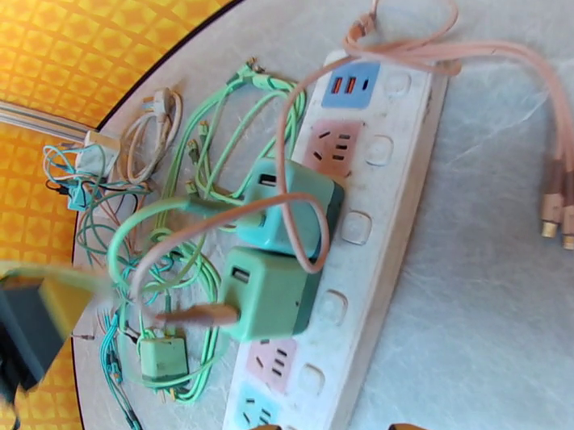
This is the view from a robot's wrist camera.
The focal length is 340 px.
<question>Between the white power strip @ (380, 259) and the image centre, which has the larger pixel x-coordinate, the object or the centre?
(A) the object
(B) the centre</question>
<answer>(A)</answer>
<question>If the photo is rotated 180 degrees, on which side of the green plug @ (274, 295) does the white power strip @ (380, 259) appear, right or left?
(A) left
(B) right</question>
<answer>(A)</answer>
